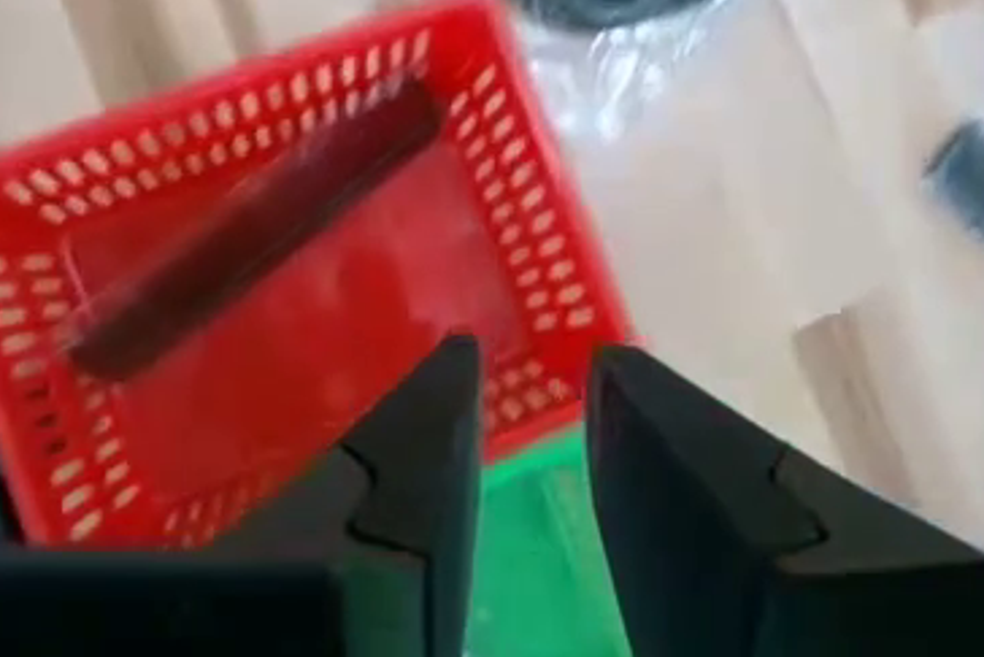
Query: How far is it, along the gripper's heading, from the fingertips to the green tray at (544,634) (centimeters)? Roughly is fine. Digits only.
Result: 11
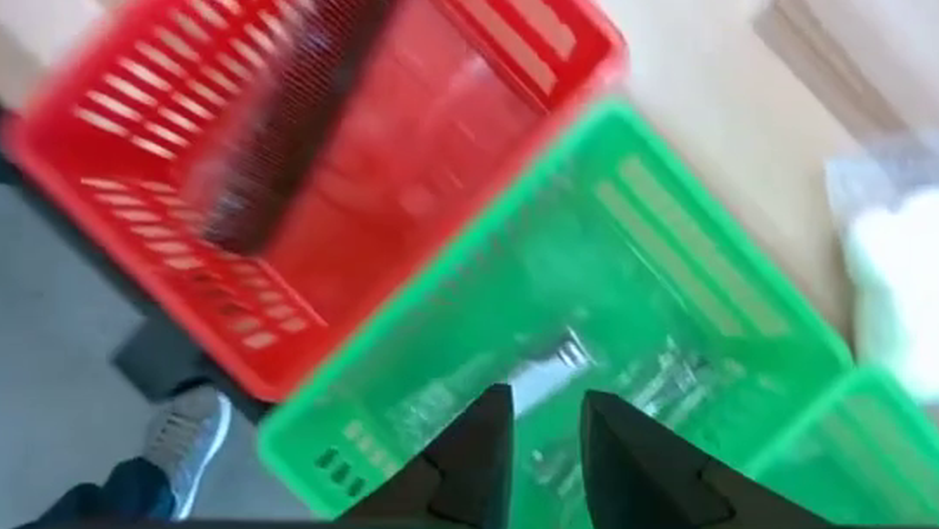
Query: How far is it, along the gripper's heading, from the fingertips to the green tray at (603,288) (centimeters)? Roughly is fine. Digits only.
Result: 12
